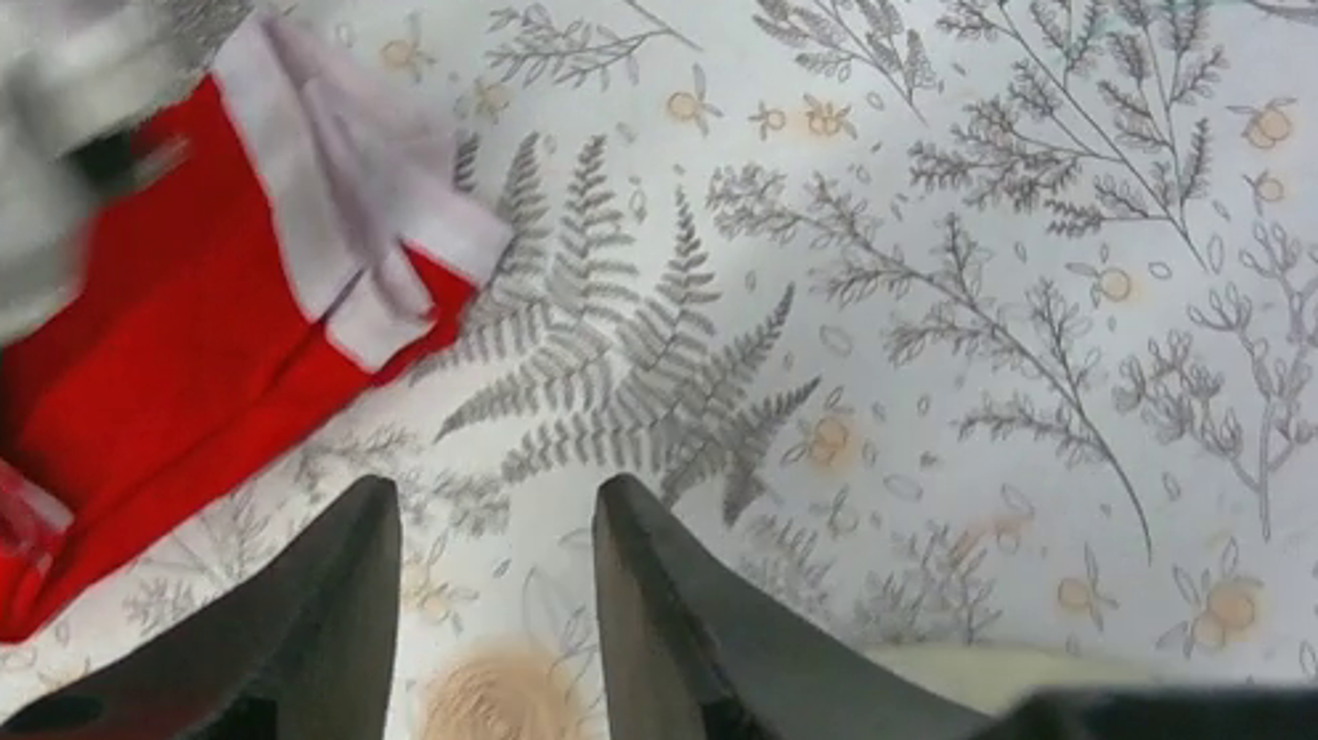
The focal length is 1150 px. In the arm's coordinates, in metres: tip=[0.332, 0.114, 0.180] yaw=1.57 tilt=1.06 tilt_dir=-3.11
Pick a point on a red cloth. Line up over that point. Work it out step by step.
Red cloth: at (290, 266)
Spot straight below the gripper: (542, 539)
Gap right in the image ~ -0.068 m
Gap up in the image ~ 0.075 m
Image right, in the arm's axes = (cos(yaw), sin(yaw)) = (cos(1.57), sin(1.57)) = (0.001, 1.000)
Image up, in the arm's axes = (-sin(yaw), cos(yaw)) = (-1.000, 0.001)
Move = gap right * image right + gap up * image up = -0.068 * (0.001, 1.000) + 0.075 * (-1.000, 0.001) = (-0.075, -0.068) m
Goal = tip + move = (0.332, 0.114) + (-0.075, -0.068) = (0.257, 0.046) m
Length of the move = sqrt((-0.075)**2 + (-0.068)**2) = 0.101 m
Lined up already (within 0.02 m)? 0.101 >= 0.02, so no
